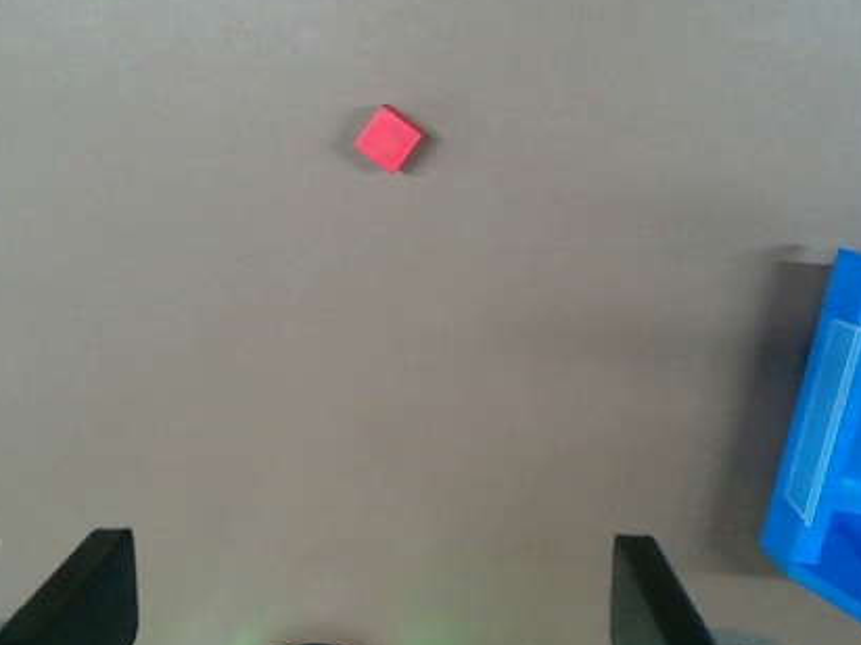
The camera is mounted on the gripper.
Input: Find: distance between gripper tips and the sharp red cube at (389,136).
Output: Around 0.430 meters, I'd say.
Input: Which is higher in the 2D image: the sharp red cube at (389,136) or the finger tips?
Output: In the 2D image, the sharp red cube at (389,136) appears higher than the finger tips.
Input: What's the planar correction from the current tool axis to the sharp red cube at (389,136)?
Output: Move the gripper 0.016 meters to the left and 0.126 meters up.
